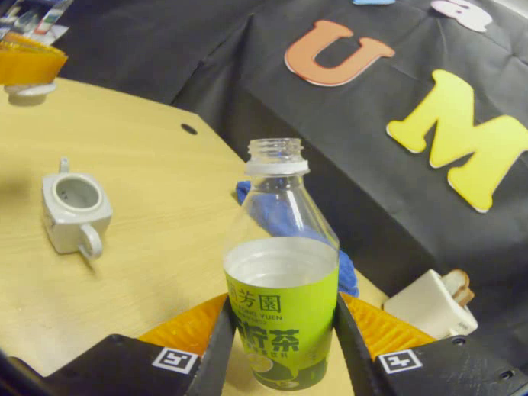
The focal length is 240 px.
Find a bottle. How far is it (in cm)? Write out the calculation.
Pixel: (281, 240)
Endpoints: (223, 261), (338, 266)
Size in pixels = sqrt((338 - 223)**2 + (266 - 261)**2) = 115 px
Actual size ~ 5.6 cm
Depth = focal length * actual size / size in pixels = 240 * 5.6 / 115 = 11.7 cm
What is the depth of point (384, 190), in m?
0.604
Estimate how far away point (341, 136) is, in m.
0.667
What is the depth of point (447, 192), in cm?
53.8
